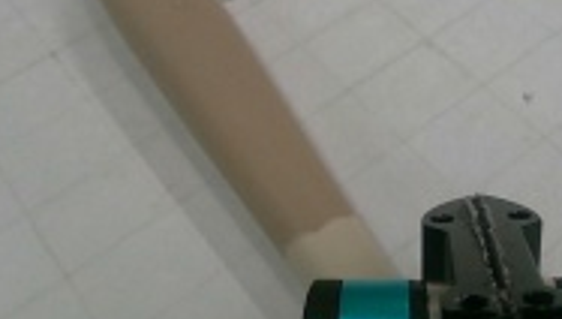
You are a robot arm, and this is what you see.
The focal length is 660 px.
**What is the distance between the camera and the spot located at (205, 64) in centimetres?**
Estimated at 13.8 cm.

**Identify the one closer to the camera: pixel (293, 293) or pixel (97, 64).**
Closer: pixel (293, 293)

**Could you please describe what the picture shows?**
A blurry, long brown object with a paler end lies diagonally across a light tiled surface, with part of a gripper at the lower right.

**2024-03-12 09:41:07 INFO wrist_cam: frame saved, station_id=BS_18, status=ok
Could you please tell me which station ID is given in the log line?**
The station ID is BS_18.

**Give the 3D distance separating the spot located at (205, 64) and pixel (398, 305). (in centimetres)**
Estimated: 7.5 cm.

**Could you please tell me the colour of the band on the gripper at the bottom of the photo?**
The band is teal.

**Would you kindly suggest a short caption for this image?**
Long brown object on pale tiles

